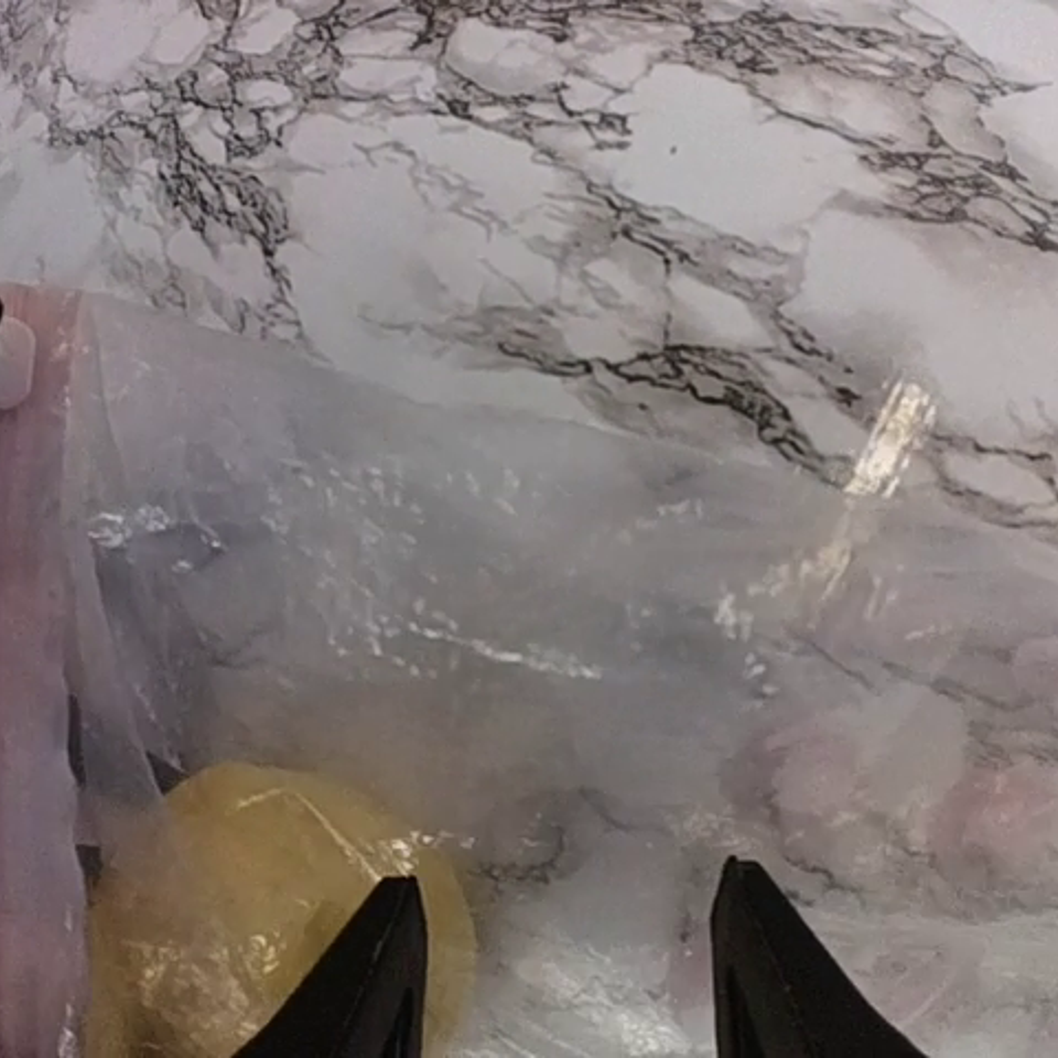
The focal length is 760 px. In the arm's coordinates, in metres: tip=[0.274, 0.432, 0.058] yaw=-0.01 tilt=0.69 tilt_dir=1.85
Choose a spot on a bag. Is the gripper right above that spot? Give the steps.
Bag: at (311, 633)
Where the gripper would land: (617, 836)
Gap right in the image ≈ -0.065 m
Gap up in the image ≈ 0.039 m
Image right, in the arm's axes = (cos(yaw), sin(yaw)) = (cos(-0.01), sin(-0.01)) = (1.000, -0.010)
Image up, in the arm's axes = (-sin(yaw), cos(yaw)) = (0.010, 1.000)
Move = gap right * image right + gap up * image up = -0.065 * (1.000, -0.010) + 0.039 * (0.010, 1.000) = (-0.065, 0.040) m
Goal = tip + move = (0.274, 0.432) + (-0.065, 0.040) = (0.209, 0.472) m
Distance to move = sqrt((-0.065)^2 + 0.040^2) = 0.076 m
Lined up (within 0.02 m)? 0.076 >= 0.02, so no
